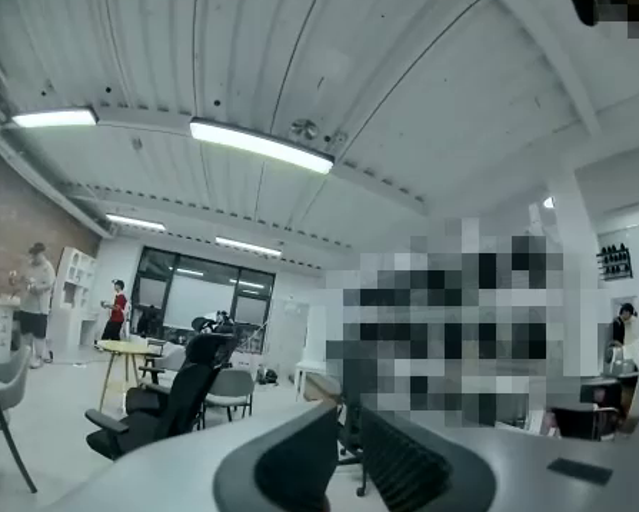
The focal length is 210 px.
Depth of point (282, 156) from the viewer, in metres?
1.759 m
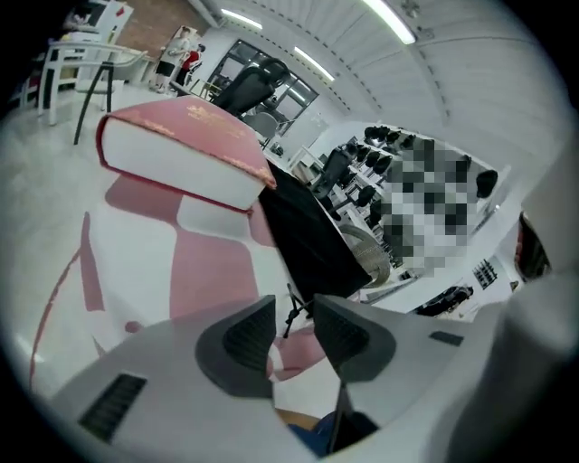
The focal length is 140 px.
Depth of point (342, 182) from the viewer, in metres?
1.722 m
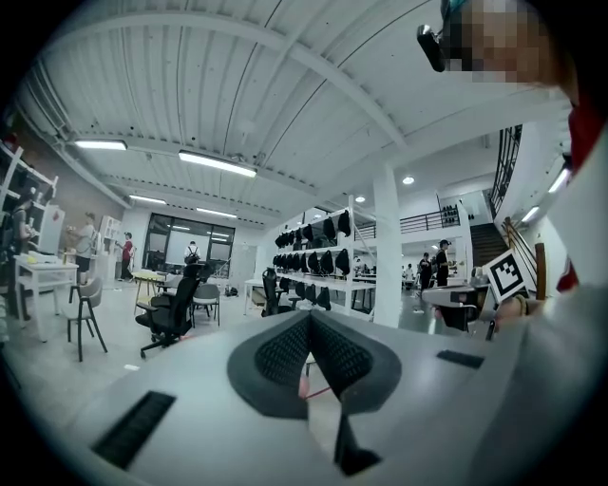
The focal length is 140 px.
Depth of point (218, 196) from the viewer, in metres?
3.574 m
